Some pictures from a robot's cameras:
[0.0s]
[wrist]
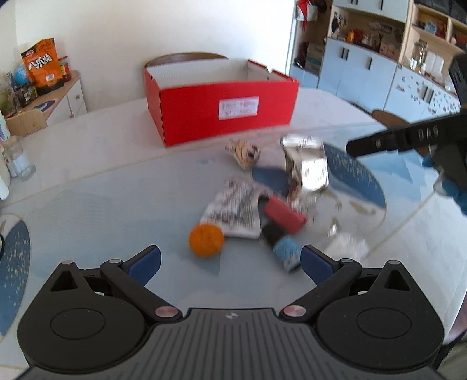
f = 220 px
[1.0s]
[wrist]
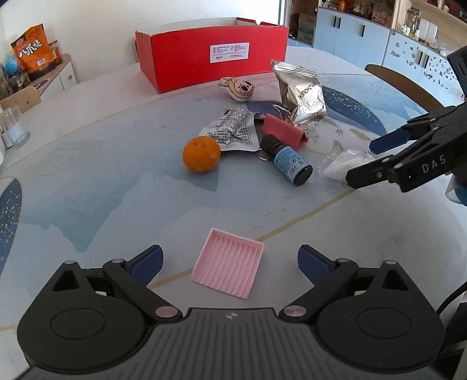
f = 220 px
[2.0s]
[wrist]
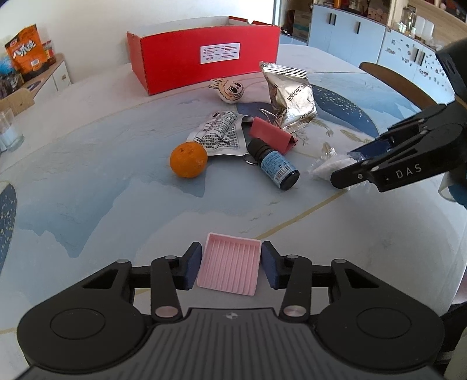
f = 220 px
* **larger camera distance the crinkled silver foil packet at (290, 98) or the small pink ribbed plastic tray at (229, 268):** The crinkled silver foil packet.
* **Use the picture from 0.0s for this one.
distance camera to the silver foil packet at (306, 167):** 0.28 m.
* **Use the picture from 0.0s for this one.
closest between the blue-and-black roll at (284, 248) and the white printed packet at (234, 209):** The blue-and-black roll.
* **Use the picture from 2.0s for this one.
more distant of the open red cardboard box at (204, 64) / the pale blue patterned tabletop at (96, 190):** The open red cardboard box.
